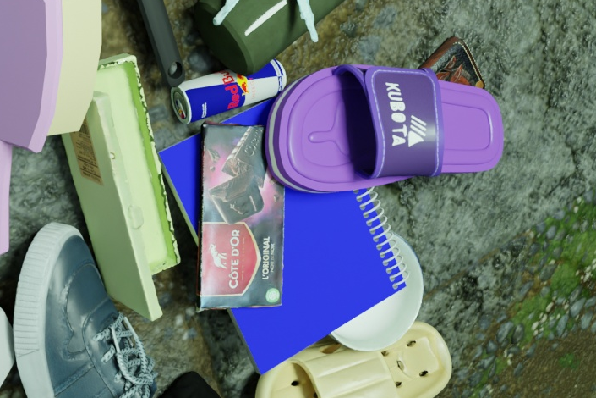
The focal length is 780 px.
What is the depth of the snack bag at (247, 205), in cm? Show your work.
Edges: (241, 124), (237, 308)
Physical size across the line of sight ≈ 15.2 cm
Size in pixels = √((241 − 237)² + (308 − 124)²) = 184 px
Depth = focal length × physical size / size in pixels = 780 × 15.2 / 184 = 64.4 cm
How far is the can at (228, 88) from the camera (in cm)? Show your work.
Edges: (172, 106), (286, 74)
Physical size across the line of sight ≈ 9.7 cm
Size in pixels = √((286 − 172)² + (106 − 74)²) = 118 px
Depth = focal length × physical size / size in pixels = 780 × 9.7 / 118 = 64.1 cm
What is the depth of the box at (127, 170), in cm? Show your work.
Edges: (98, 64), (157, 318)
Physical size across the line of sight ≈ 20.2 cm
Size in pixels = √((157 − 98)² + (318 − 64)²) = 261 px
Depth = focal length × physical size / size in pixels = 780 × 20.2 / 261 = 60.4 cm
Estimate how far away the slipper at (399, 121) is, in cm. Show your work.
Edges: (265, 142), (499, 107)
Physical size across the line of sight ≈ 20.4 cm
Size in pixels = √((499 − 265)² + (142 − 107)²) = 237 px
Depth = focal length × physical size / size in pixels = 780 × 20.4 / 237 = 67.1 cm
